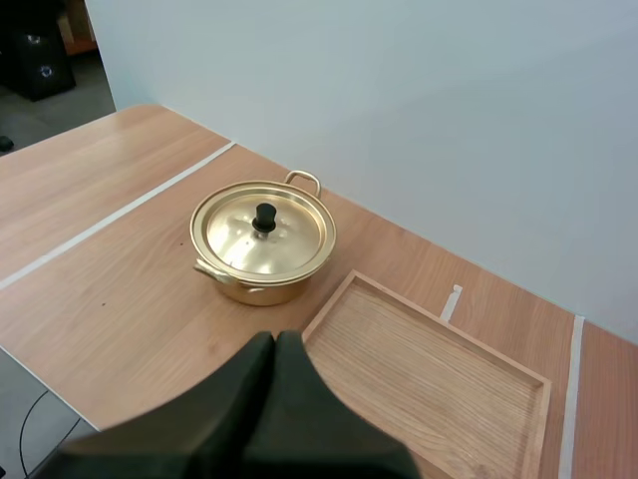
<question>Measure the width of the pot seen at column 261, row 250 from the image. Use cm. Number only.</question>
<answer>16</answer>
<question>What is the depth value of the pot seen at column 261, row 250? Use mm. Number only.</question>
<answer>427</answer>
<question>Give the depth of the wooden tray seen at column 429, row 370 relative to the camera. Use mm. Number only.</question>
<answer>430</answer>
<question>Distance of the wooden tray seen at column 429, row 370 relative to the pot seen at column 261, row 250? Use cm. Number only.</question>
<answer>23</answer>
